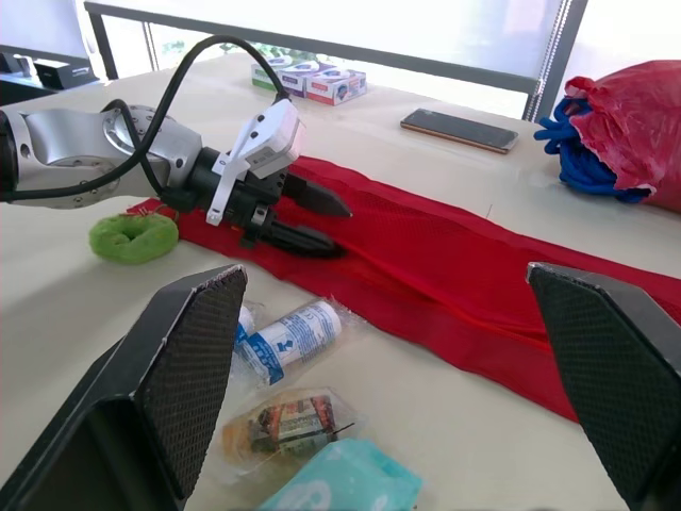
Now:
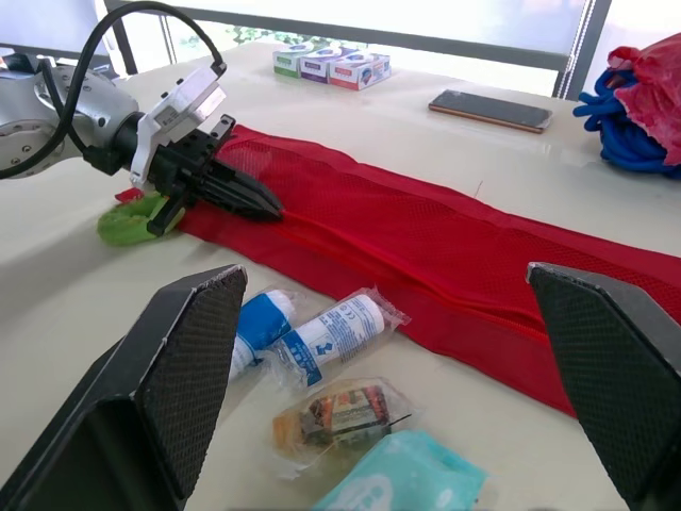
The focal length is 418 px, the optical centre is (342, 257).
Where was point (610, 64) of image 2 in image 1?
[567, 92]
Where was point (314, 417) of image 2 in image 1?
[260, 425]
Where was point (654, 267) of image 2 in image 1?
hidden
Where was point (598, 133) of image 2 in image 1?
[558, 156]
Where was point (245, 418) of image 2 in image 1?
hidden
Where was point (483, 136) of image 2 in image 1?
[450, 155]
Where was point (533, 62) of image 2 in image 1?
[504, 84]
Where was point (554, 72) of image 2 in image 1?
[525, 95]
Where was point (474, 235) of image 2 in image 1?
[432, 251]
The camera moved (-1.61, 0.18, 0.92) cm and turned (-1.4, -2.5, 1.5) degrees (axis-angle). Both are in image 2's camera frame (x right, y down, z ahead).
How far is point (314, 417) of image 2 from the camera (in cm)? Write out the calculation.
Same point in image 1: (260, 425)
Lens distortion: small
Corrected for the turn = (260, 425) rotated by (1.4, 2.5, -1.5) degrees = (284, 414)
Disparity in x = 284 − 314 = -30 px
Pixels from centre = 284 − 342 = -58 px
Depth = (focal length × move right − pixels from centre × move ahead) ÷ disparity = (418 × (-1.61) − (-58) × 0.92) ÷ (-30) = (-672.98 − (-53.36)) ÷ (-30) = -619.62 ÷ (-30) = 20.7 cm
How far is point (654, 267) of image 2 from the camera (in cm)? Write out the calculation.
Same point in image 1: hidden, so can't triangulate
Depth by eye ≈ 30.4 cm
